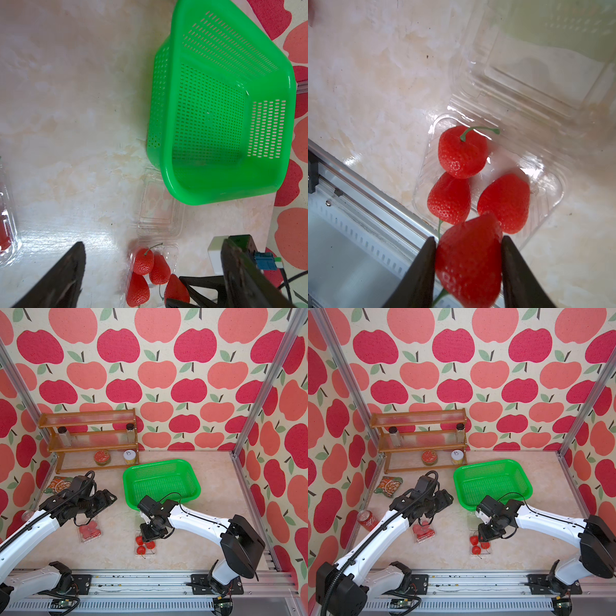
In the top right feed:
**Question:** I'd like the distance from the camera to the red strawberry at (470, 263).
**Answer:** 3 in

